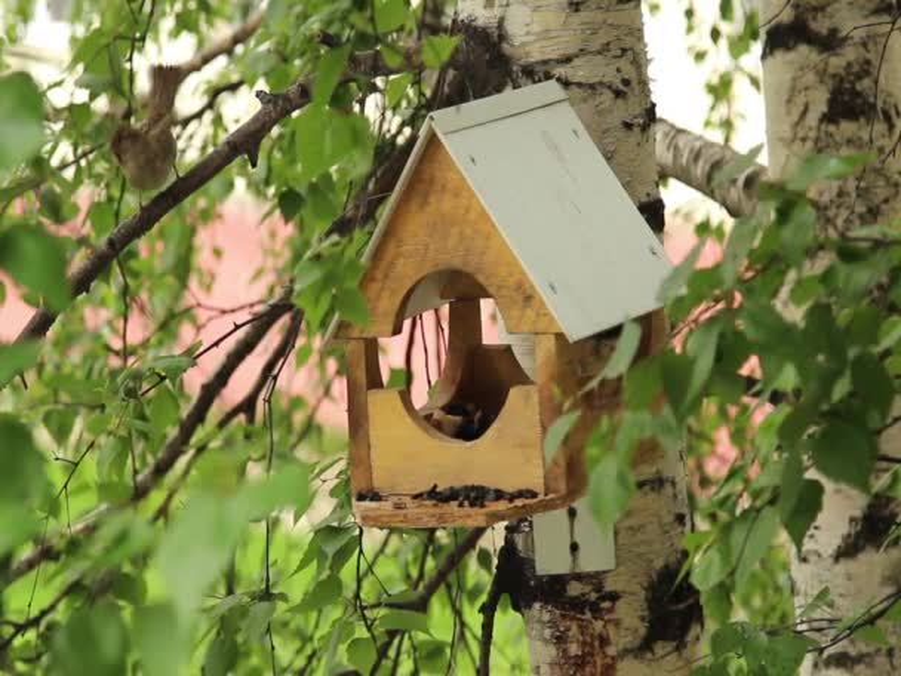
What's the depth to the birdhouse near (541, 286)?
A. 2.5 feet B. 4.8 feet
B
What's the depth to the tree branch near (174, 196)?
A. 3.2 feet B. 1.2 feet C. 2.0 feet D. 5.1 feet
D
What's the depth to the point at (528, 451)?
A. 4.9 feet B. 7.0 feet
A
